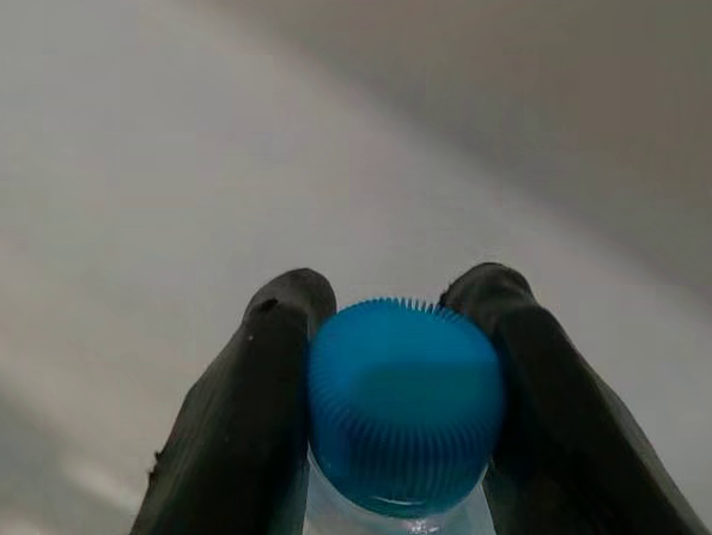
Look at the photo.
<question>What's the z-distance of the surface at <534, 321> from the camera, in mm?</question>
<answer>approx. 72 mm</answer>
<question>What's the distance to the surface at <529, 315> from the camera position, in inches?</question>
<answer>approx. 3 in</answer>
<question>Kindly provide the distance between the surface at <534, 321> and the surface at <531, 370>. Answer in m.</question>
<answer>approx. 0.01 m</answer>
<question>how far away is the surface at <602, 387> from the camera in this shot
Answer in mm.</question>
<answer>approx. 66 mm</answer>
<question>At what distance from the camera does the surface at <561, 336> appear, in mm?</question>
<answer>approx. 71 mm</answer>
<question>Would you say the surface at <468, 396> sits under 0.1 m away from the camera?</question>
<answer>yes</answer>
